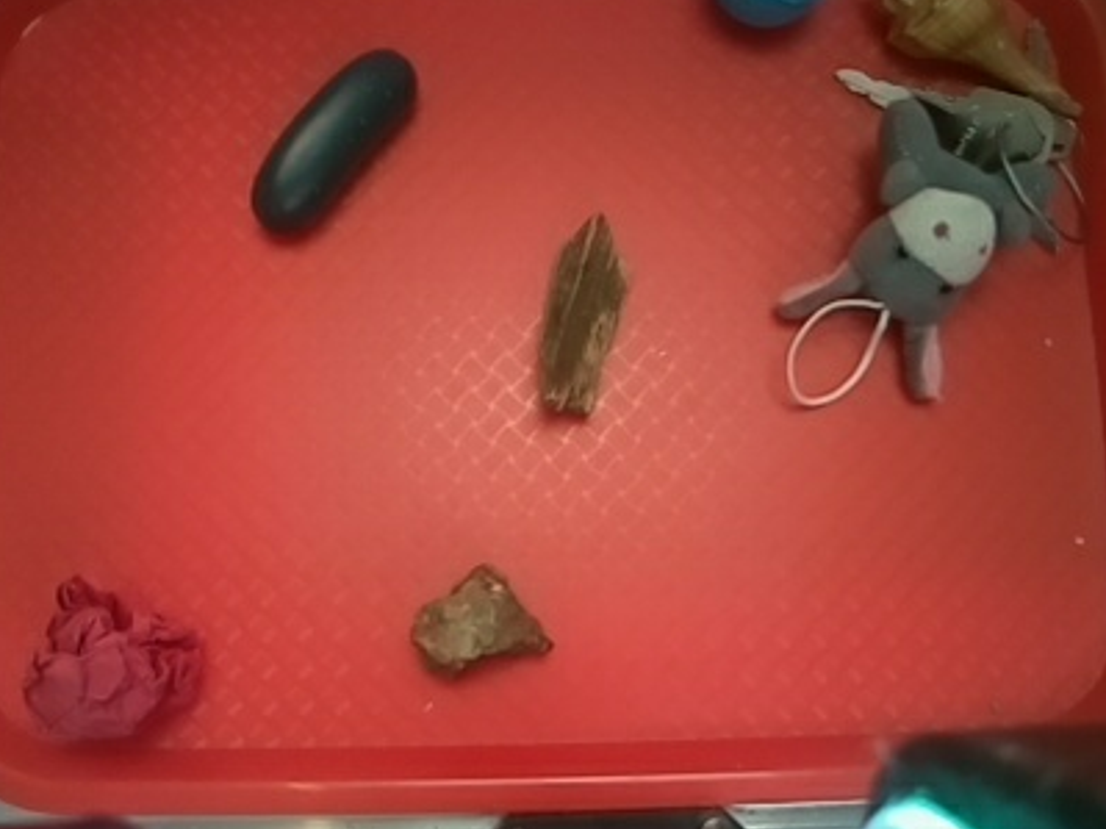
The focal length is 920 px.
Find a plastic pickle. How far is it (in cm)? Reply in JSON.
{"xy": [334, 142], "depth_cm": 28.7}
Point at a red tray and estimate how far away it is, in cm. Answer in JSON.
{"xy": [250, 483], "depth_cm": 29.5}
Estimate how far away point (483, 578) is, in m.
0.277
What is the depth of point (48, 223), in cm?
30.2
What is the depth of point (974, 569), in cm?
29.6
